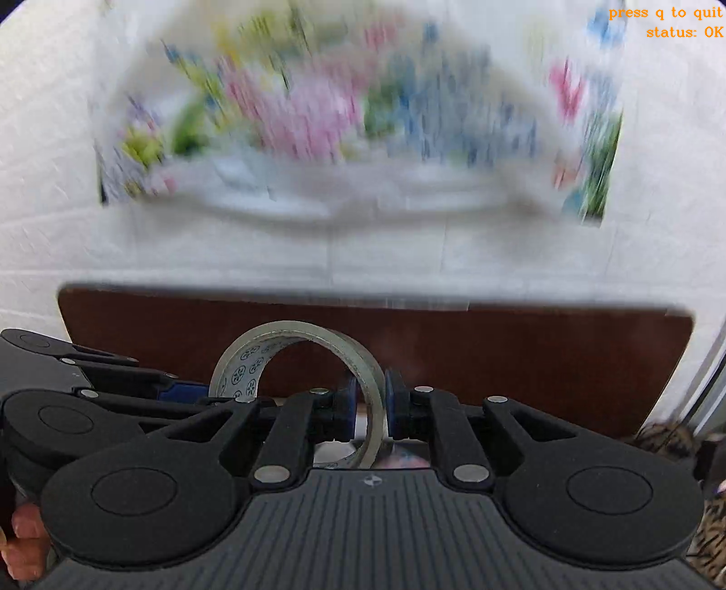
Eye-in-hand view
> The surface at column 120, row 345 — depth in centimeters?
Looking through the camera, the surface at column 120, row 345 is about 32.4 cm away.
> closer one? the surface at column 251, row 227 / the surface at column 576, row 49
Depth-wise, of the surface at column 251, row 227 and the surface at column 576, row 49, the nearer is the surface at column 576, row 49.
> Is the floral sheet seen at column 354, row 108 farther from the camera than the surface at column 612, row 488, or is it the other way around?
When the floral sheet seen at column 354, row 108 and the surface at column 612, row 488 are compared by camera distance, the farther is the floral sheet seen at column 354, row 108.
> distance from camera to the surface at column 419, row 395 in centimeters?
The surface at column 419, row 395 has a depth from the camera of 10.0 cm.
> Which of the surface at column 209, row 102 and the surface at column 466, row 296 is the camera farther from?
Between the surface at column 209, row 102 and the surface at column 466, row 296, the greater distance from the camera belongs to the surface at column 466, row 296.
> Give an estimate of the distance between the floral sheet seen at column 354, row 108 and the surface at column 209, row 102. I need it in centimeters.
A string stretched from the floral sheet seen at column 354, row 108 to the surface at column 209, row 102 would measure 10.7 cm.
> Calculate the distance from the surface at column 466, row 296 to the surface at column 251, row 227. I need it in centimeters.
Measured point to point, the surface at column 466, row 296 and the surface at column 251, row 227 are 20.9 cm apart.
